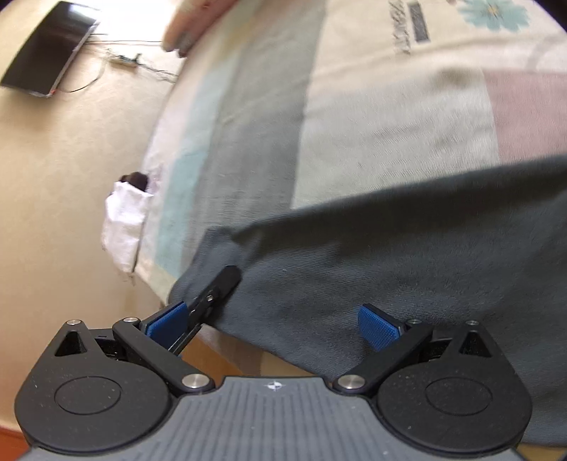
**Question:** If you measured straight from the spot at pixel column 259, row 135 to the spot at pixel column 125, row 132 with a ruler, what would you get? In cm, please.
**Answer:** 143.5 centimetres.

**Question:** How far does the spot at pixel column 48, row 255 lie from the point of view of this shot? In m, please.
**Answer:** 1.063 metres.

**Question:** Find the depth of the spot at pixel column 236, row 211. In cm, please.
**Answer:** 30.1 centimetres.

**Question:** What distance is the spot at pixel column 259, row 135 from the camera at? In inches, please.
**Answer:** 11.6 inches.

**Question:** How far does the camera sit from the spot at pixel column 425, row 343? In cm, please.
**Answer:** 7.4 centimetres.

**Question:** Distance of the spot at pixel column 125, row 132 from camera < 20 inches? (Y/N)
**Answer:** N.

